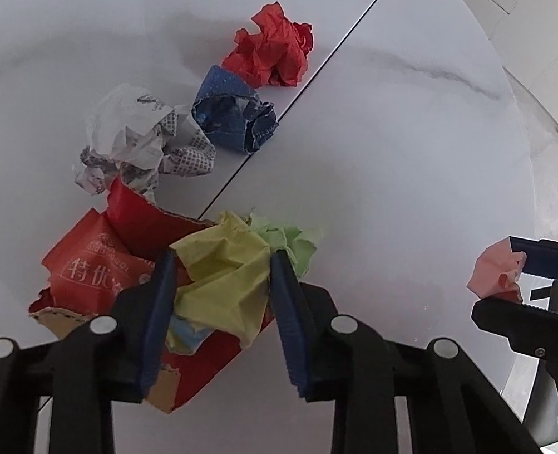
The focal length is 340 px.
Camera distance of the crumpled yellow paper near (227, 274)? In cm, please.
Approximately 11.9 cm.
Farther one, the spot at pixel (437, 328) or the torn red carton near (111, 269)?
It's the spot at pixel (437, 328).
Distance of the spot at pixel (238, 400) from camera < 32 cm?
Yep.
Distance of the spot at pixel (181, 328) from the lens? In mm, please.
Maybe 109 mm.
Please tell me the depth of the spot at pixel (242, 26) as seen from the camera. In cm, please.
It's roughly 22.1 cm from the lens.
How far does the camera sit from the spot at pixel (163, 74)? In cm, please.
19.3 cm.
